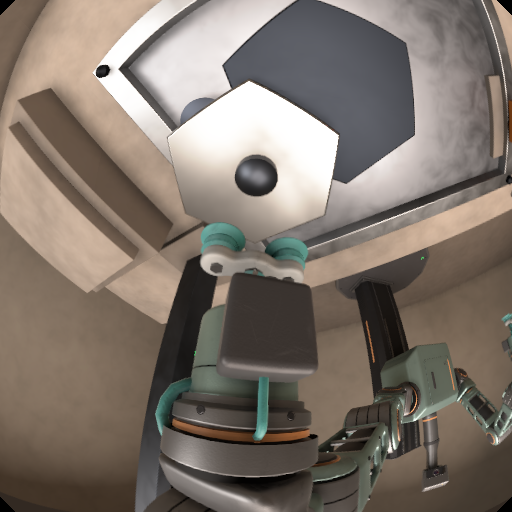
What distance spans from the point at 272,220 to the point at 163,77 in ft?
0.94

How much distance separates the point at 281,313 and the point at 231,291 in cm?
1.9

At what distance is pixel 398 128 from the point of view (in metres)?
0.22

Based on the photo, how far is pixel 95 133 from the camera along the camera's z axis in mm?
274

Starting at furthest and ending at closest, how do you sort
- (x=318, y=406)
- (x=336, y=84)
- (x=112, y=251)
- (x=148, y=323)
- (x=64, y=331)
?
(x=148, y=323) > (x=318, y=406) > (x=64, y=331) > (x=112, y=251) > (x=336, y=84)

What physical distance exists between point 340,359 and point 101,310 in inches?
93.94

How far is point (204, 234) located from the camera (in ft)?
0.48

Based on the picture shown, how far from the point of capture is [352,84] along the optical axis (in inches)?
7.61

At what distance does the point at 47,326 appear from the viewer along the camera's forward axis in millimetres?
1072

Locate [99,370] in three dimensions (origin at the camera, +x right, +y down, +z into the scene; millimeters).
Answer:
(-1421, 1039, 1352)

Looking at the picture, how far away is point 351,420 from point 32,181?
687 mm

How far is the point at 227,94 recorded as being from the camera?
7.58 inches

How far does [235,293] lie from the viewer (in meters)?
0.07

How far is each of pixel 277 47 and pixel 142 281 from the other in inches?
27.08

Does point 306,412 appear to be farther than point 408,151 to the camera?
No

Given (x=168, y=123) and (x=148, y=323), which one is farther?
(x=148, y=323)

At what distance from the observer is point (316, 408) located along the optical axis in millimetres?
1601

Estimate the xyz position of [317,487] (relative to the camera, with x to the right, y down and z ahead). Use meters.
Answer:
(0.034, 0.129, 0.063)

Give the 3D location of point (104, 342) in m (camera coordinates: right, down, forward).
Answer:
(-1.425, 0.814, 1.519)

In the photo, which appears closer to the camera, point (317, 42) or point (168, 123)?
point (317, 42)

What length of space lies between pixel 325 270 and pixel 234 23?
0.55 meters

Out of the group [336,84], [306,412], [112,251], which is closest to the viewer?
[306,412]

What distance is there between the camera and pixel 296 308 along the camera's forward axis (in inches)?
2.81
